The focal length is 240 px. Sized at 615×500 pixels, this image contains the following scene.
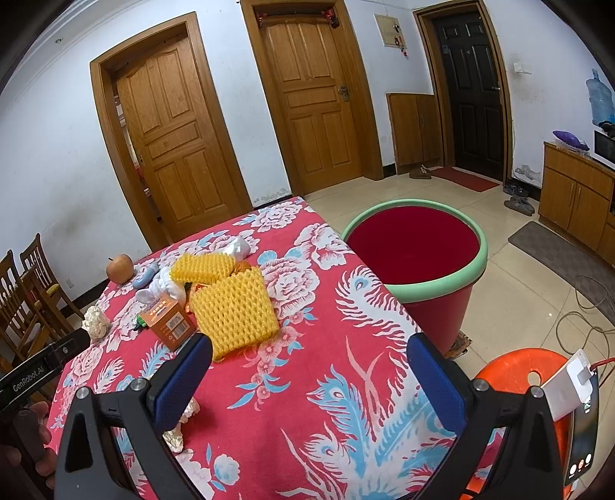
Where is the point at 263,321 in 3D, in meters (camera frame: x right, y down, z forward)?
(-0.043, 0.051, 0.216)

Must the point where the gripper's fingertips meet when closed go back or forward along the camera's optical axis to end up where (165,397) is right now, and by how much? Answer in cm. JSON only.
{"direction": "back", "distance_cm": 6.8}

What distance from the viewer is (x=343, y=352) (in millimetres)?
192

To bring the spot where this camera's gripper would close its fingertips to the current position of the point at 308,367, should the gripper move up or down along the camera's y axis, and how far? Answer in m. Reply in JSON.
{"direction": "down", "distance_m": 0.047}

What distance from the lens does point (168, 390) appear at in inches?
2.53

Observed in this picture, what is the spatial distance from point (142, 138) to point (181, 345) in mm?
2217

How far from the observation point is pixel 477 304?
783 millimetres

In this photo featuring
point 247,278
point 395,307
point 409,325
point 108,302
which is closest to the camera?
point 409,325

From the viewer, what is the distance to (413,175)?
2093 mm

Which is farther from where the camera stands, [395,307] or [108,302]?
[108,302]

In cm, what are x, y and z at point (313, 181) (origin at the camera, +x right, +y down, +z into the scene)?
(4.6, -84.7, 222.4)

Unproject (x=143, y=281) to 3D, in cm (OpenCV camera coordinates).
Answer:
(-31.8, 2.6, 37.6)

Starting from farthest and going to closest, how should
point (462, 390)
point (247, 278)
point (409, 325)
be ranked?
1. point (247, 278)
2. point (409, 325)
3. point (462, 390)

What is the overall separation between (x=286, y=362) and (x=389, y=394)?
0.304 feet

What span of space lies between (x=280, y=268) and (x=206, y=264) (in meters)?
0.100

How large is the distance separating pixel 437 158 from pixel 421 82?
3.112 ft

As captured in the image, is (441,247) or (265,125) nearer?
(441,247)

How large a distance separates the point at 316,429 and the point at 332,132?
2403 millimetres

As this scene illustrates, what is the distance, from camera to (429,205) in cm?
38.8

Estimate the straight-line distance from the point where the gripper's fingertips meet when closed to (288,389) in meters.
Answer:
0.078

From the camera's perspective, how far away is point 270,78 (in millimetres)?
1409

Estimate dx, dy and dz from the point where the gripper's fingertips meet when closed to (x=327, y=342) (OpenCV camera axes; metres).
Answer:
(0.016, 0.031, 0.075)

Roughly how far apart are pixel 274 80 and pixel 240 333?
208.3 cm

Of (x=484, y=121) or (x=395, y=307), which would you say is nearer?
(x=395, y=307)

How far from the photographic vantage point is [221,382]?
0.616ft

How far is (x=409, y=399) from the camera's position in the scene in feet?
0.467

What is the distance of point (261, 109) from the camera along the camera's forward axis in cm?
152.6
